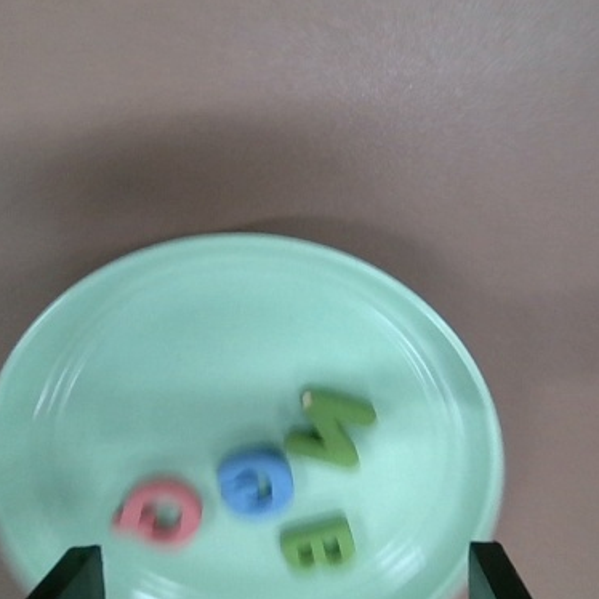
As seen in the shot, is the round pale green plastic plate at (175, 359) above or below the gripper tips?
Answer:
above
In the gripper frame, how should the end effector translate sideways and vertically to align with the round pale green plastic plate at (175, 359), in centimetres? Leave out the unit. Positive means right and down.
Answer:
-4.9, -3.8
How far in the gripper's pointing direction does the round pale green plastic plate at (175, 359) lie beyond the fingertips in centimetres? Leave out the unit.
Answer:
8.8
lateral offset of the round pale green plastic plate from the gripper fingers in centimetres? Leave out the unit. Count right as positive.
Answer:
-4.9
